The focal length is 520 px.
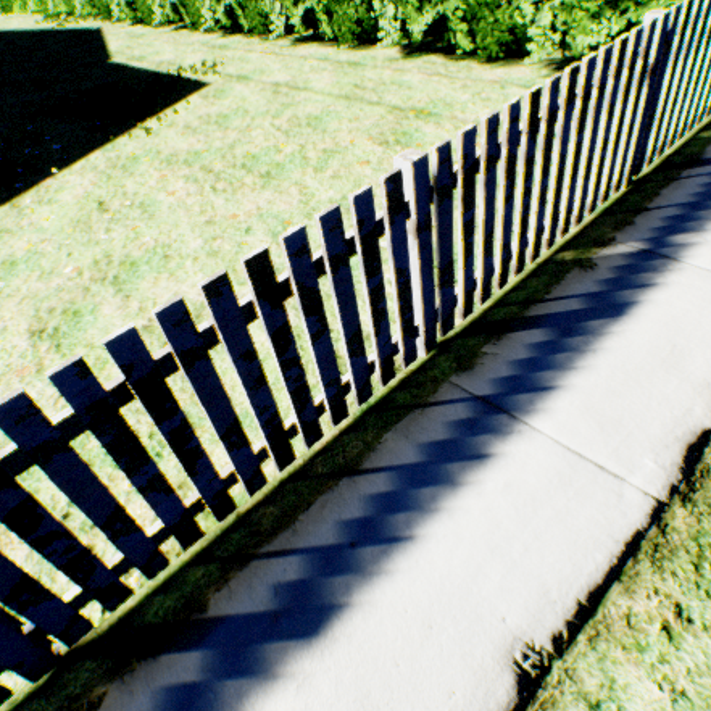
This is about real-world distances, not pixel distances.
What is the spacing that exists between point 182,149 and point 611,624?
266 inches

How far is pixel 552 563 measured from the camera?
7.21 ft

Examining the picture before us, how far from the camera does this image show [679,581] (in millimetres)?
2077

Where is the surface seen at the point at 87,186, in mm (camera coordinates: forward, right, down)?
(6179, -3271, -2074)

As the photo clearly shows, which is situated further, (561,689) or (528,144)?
(528,144)

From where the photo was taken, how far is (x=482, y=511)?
7.88 feet

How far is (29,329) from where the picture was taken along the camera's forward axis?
13.6ft

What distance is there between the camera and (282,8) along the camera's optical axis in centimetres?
984

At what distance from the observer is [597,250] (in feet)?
12.1

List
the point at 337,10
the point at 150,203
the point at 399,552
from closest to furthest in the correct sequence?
the point at 399,552 < the point at 150,203 < the point at 337,10

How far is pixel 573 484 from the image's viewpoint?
244 centimetres

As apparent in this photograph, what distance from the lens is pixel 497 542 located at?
2.29 m

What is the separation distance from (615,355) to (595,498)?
96 centimetres

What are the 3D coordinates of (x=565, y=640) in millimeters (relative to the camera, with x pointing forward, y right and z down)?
(1991, 788, 1073)

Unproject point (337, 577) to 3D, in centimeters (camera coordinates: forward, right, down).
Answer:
(228, -8, 97)

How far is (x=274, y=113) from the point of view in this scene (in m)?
7.09

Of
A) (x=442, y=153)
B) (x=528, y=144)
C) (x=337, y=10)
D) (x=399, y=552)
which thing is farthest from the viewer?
(x=337, y=10)

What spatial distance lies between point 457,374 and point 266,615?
63.2 inches

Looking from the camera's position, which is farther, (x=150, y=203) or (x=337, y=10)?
(x=337, y=10)

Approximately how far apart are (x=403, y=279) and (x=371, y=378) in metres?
0.75

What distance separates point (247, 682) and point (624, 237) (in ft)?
11.8

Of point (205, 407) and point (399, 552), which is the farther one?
point (399, 552)

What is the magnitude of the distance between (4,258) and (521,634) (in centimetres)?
560
